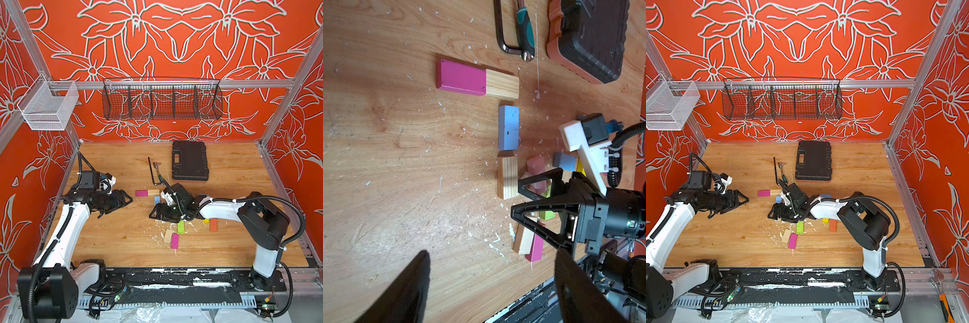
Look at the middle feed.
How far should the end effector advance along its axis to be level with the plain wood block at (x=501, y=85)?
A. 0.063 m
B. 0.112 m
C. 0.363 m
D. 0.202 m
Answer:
D
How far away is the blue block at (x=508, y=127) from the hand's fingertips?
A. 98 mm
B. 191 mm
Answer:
B
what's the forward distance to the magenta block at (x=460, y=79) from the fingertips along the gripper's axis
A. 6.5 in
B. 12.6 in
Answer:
A
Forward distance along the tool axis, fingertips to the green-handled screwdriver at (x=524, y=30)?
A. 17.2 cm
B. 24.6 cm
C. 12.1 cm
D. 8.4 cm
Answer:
B
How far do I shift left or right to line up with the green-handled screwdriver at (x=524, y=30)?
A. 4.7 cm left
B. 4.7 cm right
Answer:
B
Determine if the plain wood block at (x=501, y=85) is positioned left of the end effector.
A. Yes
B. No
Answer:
B
